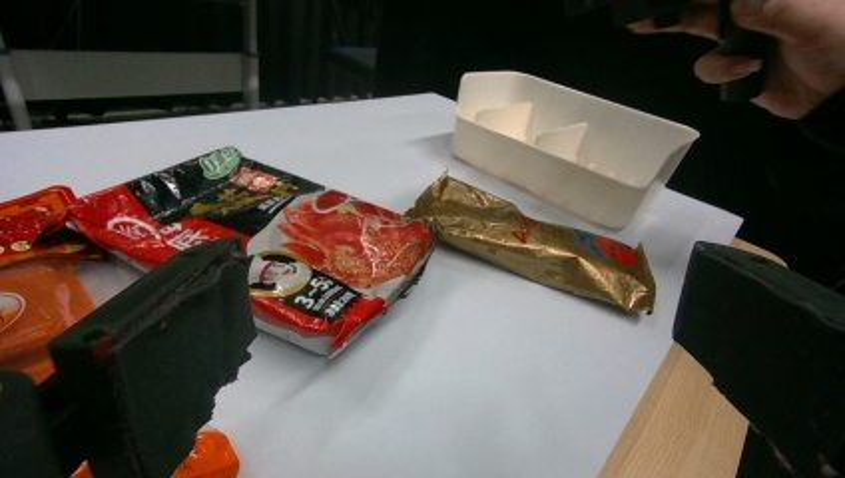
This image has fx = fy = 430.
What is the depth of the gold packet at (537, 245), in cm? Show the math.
Real span ≈ 18.7 cm
Edge pixels: (417, 201), (655, 289)
Span in pixels = √((655 − 417)² + (289 − 201)²) = 254 px
Distance = focal length × real span / span in pixels = 430 × 18.7 / 254 = 31.7 cm
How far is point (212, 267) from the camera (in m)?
0.07
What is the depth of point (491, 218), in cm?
33.7
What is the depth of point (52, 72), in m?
1.35
